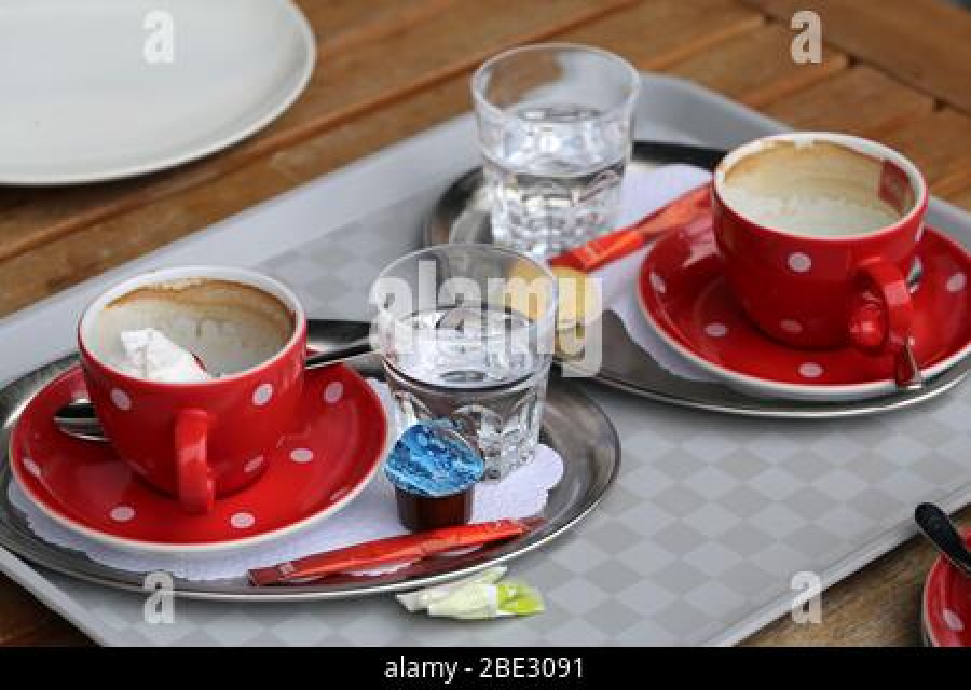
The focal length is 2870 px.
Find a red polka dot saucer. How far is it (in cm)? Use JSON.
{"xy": [236, 518], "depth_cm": 104.4}
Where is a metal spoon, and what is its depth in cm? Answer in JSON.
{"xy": [318, 337], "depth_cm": 114.1}
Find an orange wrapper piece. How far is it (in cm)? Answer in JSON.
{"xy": [389, 550], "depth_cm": 102.8}
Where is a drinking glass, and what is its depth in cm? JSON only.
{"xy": [469, 346], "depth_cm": 109.0}
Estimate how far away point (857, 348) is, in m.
1.109
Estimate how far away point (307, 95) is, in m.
1.360
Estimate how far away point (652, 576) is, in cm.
102.7
